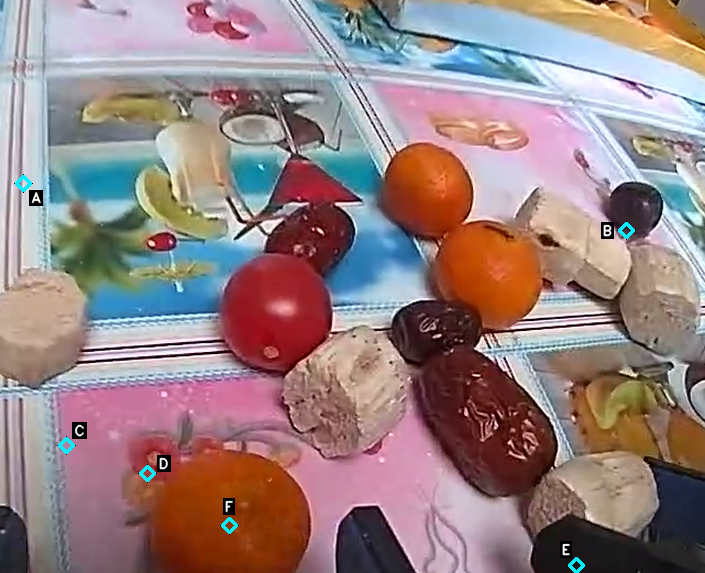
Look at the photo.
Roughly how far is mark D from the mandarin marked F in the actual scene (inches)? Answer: Straight-line distance, mark D to the mandarin marked F: 1.5 in.
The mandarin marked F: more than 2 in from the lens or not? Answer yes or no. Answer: Yes.
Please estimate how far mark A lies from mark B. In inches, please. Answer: The 3D distance between mark A and mark B comes to 9.8 in.
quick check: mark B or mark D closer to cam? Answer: Of mark B and mark D, nearest the camera position is mark D.
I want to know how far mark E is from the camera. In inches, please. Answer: The distance from the camera to mark E comes out to 5.3 in.
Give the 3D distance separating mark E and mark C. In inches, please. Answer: Between mark E and mark C, the distance is 4.8 in.
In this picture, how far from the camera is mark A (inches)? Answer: The distance from the camera to mark A is 8.1 in.
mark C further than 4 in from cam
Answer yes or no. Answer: Yes.
